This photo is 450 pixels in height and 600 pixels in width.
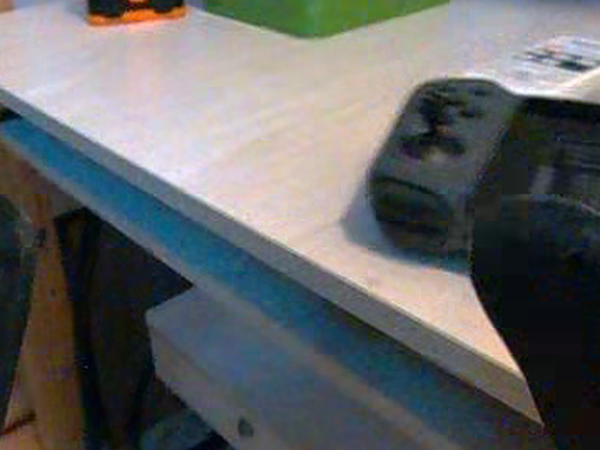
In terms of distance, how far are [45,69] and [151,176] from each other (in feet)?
0.607

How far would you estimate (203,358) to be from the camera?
2.304ft

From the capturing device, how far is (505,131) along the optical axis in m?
0.244

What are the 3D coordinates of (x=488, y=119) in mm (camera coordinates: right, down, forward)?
(66, -37, 245)

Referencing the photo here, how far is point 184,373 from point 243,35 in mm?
387

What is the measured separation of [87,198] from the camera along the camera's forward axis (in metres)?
0.434

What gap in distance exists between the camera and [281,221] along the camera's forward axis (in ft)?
0.870

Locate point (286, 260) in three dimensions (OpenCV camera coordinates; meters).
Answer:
(-0.005, 0.013, 0.253)

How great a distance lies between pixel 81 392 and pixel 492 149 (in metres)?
0.675

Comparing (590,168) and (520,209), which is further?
(590,168)

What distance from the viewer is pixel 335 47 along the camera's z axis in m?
0.464

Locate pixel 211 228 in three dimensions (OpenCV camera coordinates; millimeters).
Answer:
(-37, 1, 281)

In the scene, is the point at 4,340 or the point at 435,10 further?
the point at 435,10

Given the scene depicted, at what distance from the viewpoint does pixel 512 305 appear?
0.314 feet

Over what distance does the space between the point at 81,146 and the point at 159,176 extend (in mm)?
73

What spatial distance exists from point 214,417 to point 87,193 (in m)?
0.352

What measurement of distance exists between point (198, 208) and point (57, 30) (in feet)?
1.006

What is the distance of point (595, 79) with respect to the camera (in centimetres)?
34.3

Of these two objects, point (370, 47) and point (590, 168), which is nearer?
point (590, 168)

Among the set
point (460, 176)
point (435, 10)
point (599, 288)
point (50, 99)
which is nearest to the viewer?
point (599, 288)

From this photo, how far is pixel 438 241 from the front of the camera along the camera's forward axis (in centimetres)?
22.8

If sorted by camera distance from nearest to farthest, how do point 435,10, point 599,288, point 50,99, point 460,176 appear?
point 599,288 < point 460,176 < point 50,99 < point 435,10

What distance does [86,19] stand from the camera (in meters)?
0.536
